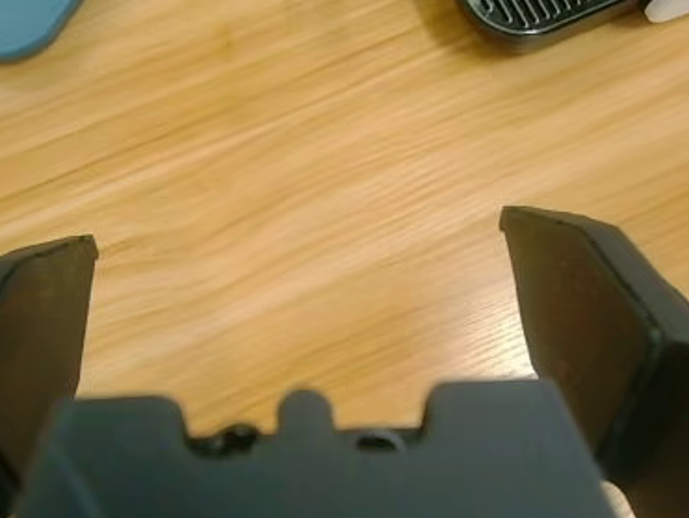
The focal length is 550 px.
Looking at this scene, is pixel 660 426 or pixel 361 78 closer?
pixel 660 426

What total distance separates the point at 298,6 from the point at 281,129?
0.241 ft

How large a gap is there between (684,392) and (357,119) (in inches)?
9.64

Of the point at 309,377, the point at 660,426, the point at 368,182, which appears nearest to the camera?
the point at 660,426

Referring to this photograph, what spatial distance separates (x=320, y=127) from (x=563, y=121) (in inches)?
5.16

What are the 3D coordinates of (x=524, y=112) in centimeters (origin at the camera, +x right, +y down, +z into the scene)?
(9.7, -7.9, 31.0)

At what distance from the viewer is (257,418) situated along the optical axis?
0.266 m

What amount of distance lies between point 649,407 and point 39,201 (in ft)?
0.944

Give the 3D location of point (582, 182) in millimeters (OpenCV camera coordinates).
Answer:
(125, -40, 304)

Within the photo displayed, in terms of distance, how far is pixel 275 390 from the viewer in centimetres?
27.0

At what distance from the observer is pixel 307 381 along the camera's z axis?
272 millimetres

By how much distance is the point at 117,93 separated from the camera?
0.965ft

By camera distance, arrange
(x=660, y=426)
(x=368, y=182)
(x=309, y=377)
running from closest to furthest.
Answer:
1. (x=660, y=426)
2. (x=309, y=377)
3. (x=368, y=182)

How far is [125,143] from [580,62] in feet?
0.828

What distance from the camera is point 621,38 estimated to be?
0.323 m

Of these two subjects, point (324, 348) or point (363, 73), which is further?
point (363, 73)

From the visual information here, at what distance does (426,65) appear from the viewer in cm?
31.1

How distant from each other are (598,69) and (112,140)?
0.268 m

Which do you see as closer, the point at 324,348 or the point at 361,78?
the point at 324,348

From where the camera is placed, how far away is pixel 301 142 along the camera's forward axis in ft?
0.974

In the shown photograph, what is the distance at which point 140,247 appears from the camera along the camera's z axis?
0.914 feet

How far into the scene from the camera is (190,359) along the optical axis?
0.270 m

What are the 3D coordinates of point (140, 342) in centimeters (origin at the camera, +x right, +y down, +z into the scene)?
(-10.3, 4.2, 26.9)
